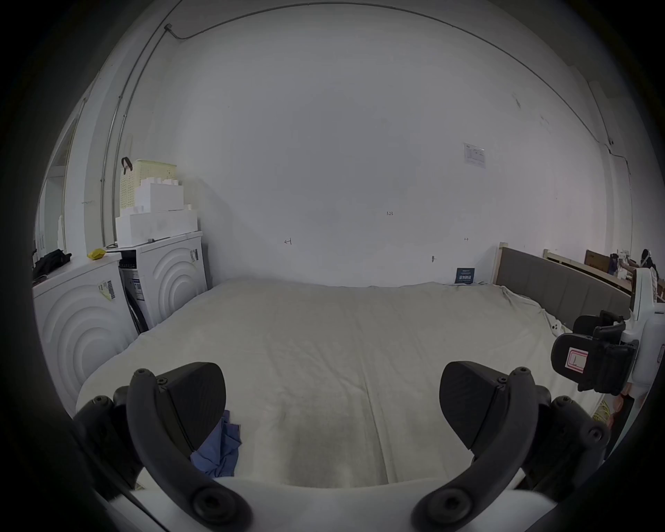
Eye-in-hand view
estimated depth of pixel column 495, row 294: 97.2 centimetres
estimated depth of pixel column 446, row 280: 129.5 centimetres
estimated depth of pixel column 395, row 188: 115.5 centimetres
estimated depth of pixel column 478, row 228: 119.4 centimetres
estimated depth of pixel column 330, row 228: 122.6 centimetres
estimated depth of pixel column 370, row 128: 105.4 centimetres
